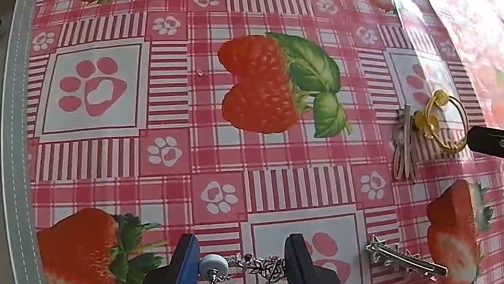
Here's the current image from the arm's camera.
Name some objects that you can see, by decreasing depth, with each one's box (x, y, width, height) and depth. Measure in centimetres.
1. gold bracelet: [412, 89, 57, 65]; 20.2 cm
2. silver hair clip: [366, 236, 82, 44]; 17.2 cm

